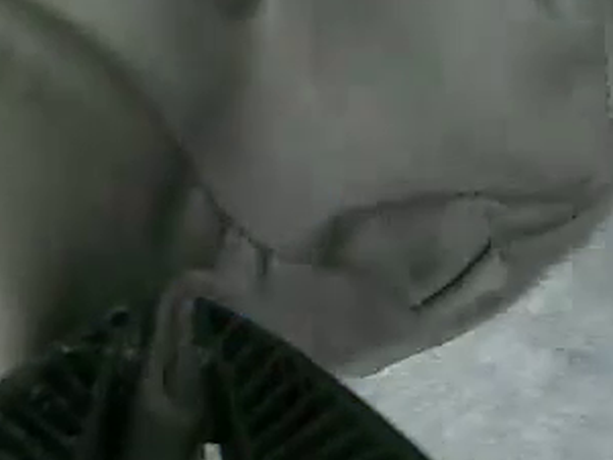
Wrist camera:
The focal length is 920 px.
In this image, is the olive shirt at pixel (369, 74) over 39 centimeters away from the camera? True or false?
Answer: false
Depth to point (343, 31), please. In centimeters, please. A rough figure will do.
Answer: 20 centimeters
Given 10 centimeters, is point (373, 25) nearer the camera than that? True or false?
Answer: false
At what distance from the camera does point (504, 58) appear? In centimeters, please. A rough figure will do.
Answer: 20 centimeters
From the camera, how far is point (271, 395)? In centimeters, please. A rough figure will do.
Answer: 11 centimeters
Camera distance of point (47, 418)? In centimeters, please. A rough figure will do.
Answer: 11 centimeters
